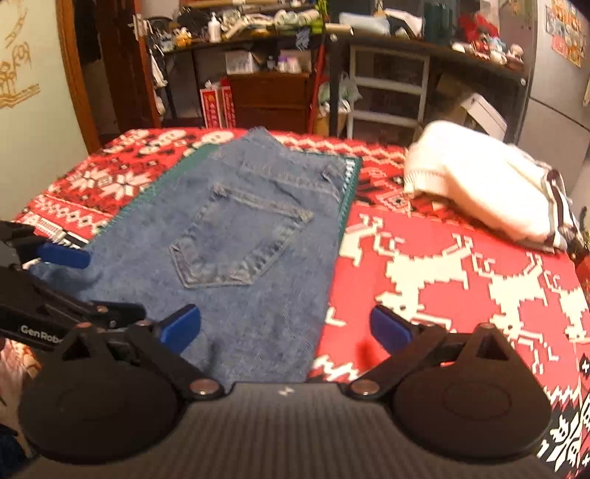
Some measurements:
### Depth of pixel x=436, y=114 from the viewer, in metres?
1.227 m

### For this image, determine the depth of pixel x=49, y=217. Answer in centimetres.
34.9 cm

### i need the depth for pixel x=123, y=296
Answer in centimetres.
21.7 cm

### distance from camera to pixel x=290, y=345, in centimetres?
18.2 cm

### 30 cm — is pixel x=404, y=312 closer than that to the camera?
Yep

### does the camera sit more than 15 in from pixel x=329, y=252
Nope

